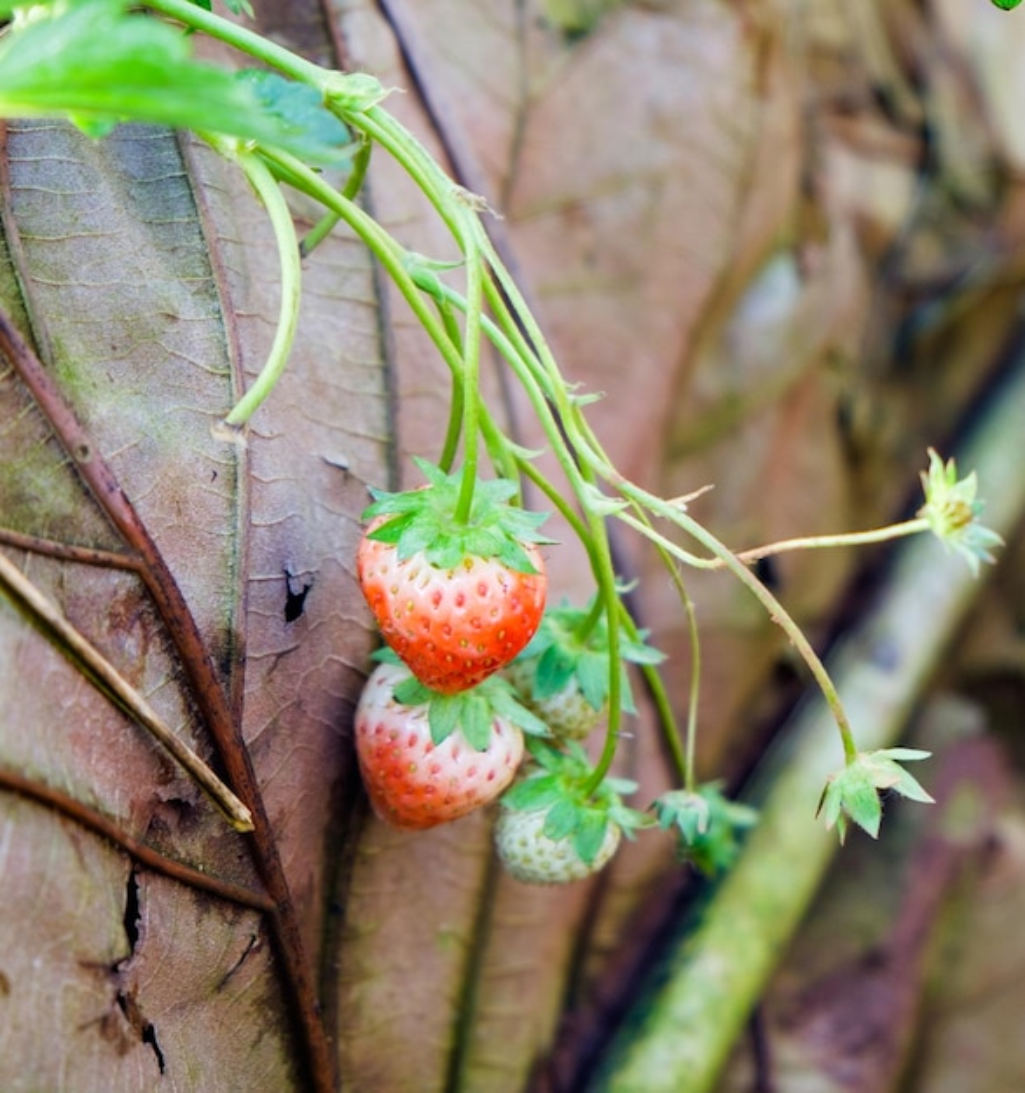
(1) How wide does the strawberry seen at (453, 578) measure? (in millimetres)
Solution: 28 mm.
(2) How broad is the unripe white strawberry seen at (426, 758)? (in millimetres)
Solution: 27 mm.
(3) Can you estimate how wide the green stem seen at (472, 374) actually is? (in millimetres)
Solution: 2 mm.
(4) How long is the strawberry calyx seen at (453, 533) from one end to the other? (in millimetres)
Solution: 30 mm.
